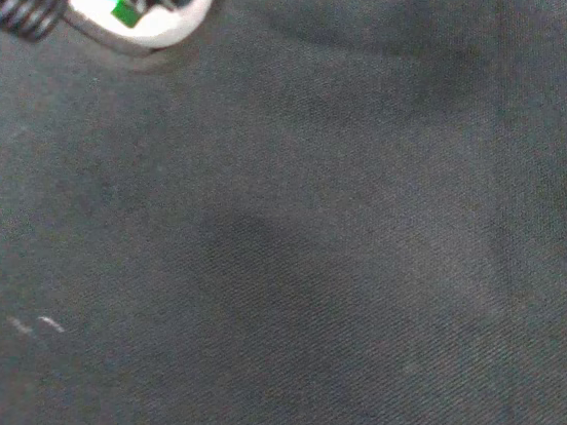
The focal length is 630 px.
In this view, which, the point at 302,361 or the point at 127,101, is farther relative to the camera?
the point at 127,101

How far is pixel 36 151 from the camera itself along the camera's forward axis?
0.524 ft

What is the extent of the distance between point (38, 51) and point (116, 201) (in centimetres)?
5.2

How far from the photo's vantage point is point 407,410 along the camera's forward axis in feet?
0.440

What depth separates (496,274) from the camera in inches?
5.82

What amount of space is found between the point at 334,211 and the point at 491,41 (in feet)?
0.234

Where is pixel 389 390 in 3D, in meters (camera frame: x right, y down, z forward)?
(0.023, 0.039, 0.136)

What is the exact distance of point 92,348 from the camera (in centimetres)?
13.8

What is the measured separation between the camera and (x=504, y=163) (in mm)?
161

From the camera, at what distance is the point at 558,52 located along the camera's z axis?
0.177m

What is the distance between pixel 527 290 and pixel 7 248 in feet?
0.398

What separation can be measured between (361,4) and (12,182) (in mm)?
106

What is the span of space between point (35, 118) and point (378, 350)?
0.104m

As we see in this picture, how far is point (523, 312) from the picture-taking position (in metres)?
0.144

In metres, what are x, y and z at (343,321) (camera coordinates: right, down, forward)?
(0.014, 0.025, 0.142)

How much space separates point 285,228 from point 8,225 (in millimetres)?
65

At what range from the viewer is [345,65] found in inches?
6.83

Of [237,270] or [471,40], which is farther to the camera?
[471,40]

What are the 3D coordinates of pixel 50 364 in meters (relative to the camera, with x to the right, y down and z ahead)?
(-0.050, 0.033, 0.137)

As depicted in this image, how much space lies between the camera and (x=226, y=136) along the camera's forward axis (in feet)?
0.533
